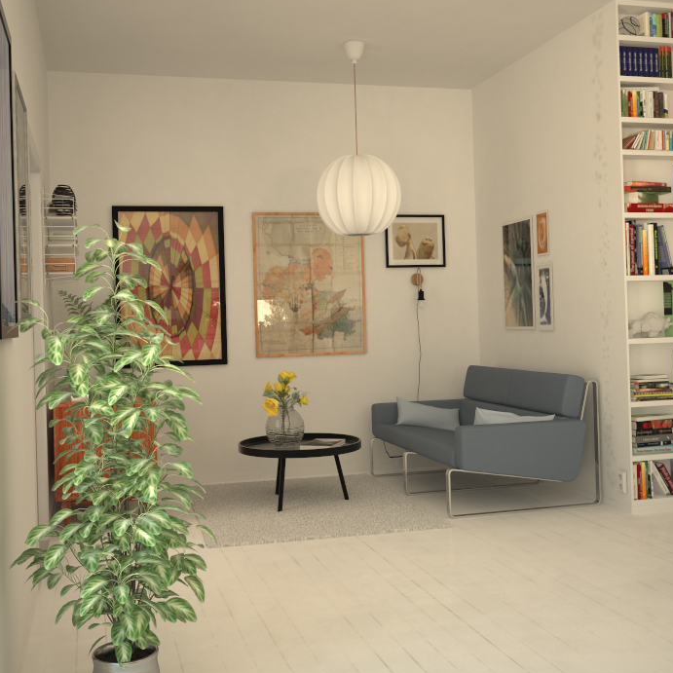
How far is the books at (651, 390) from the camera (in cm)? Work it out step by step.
Endpoints: (631, 390), (671, 389)
Real size ≈ 23.1 cm
Size in the image = √((671 - 631)² + (390 - 389)²) = 40 px
Focal length ≈ 860 px
Depth = focal length × real size / size in the image = 860 × 23.1 / 40 = 496.6 cm
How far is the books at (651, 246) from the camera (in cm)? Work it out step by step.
Endpoints: (650, 223), (651, 275)
Real size ≈ 30.1 cm
Size in the image = √((651 - 650)² + (275 - 223)²) = 52 px
Depth = focal length × real size / size in the image = 860 × 30.1 / 52 = 497.8 cm
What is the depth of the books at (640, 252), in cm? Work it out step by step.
Endpoints: (639, 224), (641, 274)
Real size ≈ 29.1 cm
Size in the image = √((641 - 639)² + (274 - 224)²) = 50 px
Depth = focal length × real size / size in the image = 860 × 29.1 / 50 = 500.5 cm
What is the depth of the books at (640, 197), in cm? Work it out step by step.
Endpoints: (624, 197), (659, 197)
Real size ≈ 19.9 cm
Size in the image = 659 - 624 = 35 px
Depth = focal length × real size / size in the image = 860 × 19.9 / 35 = 489.0 cm
